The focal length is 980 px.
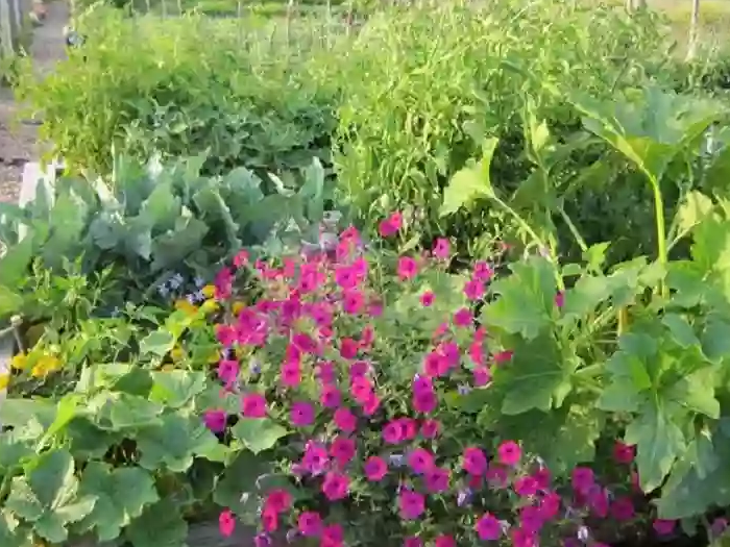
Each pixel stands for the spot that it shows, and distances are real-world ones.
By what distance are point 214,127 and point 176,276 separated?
1.35m

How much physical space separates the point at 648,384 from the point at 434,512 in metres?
0.45

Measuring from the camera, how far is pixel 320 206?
9.41 ft

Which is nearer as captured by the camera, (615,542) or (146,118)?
(615,542)

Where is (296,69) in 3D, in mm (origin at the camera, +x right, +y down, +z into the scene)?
(-317, -955, 4574)

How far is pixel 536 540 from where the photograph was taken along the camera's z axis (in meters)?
1.71

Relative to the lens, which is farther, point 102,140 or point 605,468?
point 102,140

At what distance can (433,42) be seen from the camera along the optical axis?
2.82 metres

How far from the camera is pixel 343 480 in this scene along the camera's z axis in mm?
1688

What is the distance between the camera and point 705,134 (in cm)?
242

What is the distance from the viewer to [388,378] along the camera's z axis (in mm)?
1881

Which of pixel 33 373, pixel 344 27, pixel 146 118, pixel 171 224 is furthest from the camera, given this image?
pixel 344 27

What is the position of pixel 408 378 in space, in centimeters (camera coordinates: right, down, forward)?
(8, 20, 185)

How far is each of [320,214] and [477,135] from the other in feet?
2.11

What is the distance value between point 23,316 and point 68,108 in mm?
1633

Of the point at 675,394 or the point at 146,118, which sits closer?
the point at 675,394

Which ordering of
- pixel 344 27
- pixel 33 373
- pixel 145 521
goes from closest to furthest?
1. pixel 145 521
2. pixel 33 373
3. pixel 344 27

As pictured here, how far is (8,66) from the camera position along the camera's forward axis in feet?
23.1

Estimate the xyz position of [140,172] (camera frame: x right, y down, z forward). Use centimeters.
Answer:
(-65, -30, 291)

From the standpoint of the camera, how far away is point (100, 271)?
262 cm

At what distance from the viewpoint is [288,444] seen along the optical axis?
6.02ft

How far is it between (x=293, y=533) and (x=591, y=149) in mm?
1302

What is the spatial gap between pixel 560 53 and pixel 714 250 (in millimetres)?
960
